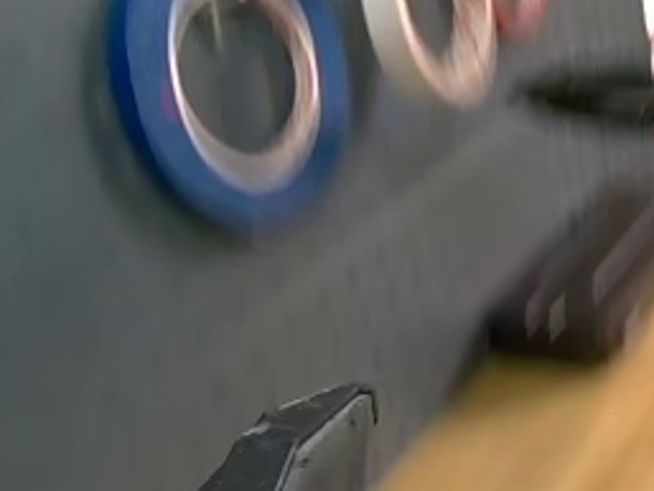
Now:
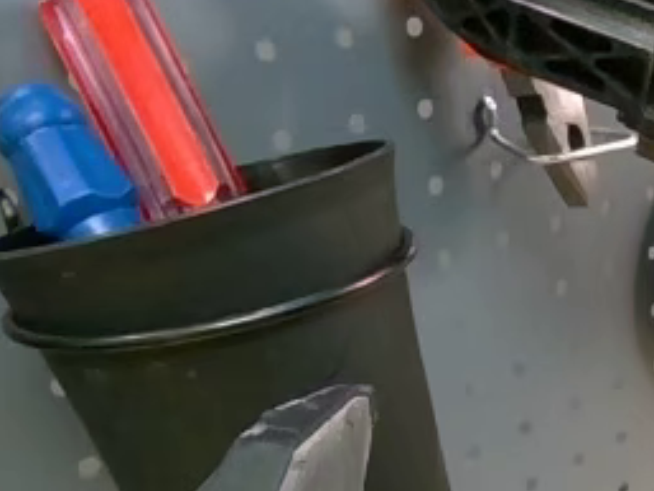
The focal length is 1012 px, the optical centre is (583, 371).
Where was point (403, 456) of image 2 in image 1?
out of view
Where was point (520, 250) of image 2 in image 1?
out of view
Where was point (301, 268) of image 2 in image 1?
out of view
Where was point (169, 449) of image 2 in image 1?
out of view
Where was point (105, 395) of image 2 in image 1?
out of view
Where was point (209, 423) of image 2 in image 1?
out of view
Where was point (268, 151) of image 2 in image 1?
out of view
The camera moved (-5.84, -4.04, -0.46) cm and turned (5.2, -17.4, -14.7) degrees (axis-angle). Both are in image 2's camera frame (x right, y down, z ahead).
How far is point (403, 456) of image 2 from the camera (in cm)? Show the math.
In image 1: out of view, so can't triangulate
Depth ≈ 20.6 cm
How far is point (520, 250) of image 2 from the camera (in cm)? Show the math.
In image 1: out of view, so can't triangulate
Depth ≈ 35.2 cm
